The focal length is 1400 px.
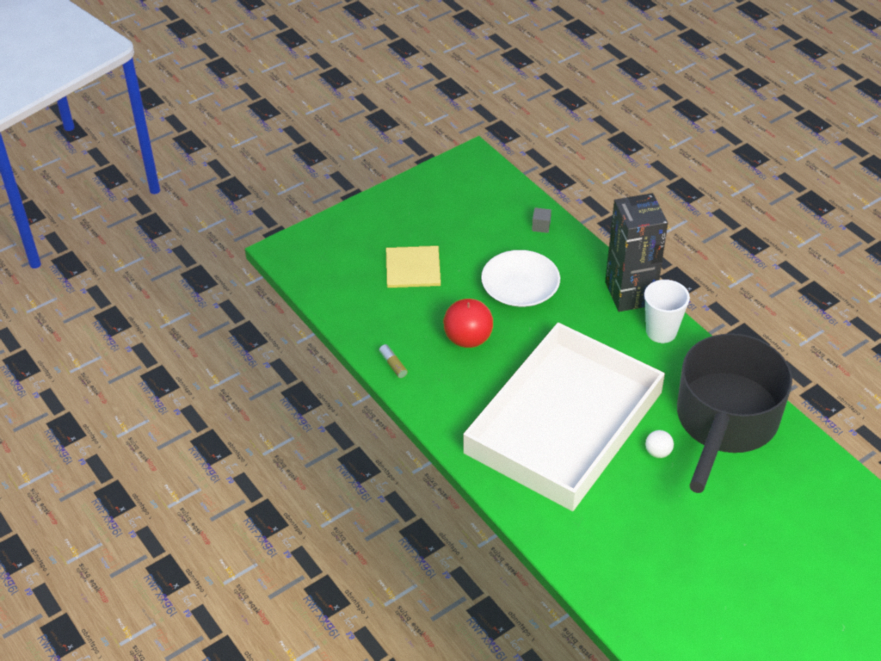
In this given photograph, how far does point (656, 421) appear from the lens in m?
2.25

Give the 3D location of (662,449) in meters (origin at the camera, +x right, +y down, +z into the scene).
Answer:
(0.342, 0.184, 2.167)

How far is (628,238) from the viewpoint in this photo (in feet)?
7.47

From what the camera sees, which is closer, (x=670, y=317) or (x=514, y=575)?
(x=670, y=317)

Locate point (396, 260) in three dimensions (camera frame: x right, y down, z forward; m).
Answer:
(-0.079, -0.124, 2.488)

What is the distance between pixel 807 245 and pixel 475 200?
1278mm

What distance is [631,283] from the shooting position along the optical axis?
2.36 meters

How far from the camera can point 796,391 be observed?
322.1 centimetres

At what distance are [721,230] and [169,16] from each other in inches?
71.16

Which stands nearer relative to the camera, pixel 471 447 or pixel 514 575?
pixel 471 447

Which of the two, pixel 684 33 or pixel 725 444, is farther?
pixel 684 33

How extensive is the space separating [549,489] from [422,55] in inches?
88.02

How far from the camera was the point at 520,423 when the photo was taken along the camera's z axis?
7.353 feet

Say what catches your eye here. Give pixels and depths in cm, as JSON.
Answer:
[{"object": "tray", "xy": [563, 416], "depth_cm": 225.0}, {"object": "tile", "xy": [413, 267], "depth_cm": 247.6}]

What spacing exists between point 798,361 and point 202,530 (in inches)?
56.04

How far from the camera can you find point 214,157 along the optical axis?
379.5 centimetres

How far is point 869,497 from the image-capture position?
2141mm

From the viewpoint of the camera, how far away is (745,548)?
208.1cm
